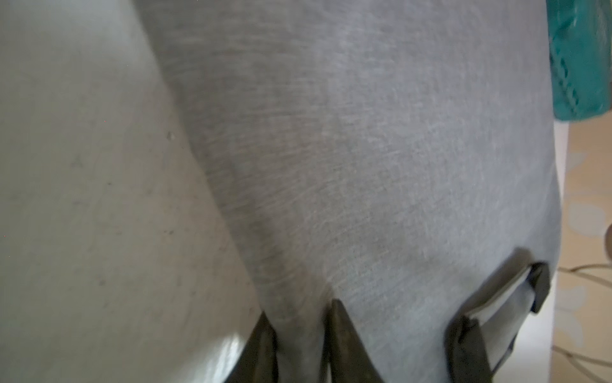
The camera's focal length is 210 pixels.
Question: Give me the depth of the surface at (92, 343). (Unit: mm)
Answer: 76 mm

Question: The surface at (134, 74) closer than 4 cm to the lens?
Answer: No

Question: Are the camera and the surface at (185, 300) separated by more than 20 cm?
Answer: No

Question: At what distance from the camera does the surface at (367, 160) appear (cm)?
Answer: 9 cm

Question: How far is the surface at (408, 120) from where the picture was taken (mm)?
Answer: 107 mm

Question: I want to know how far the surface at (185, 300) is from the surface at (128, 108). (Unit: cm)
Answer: 7 cm

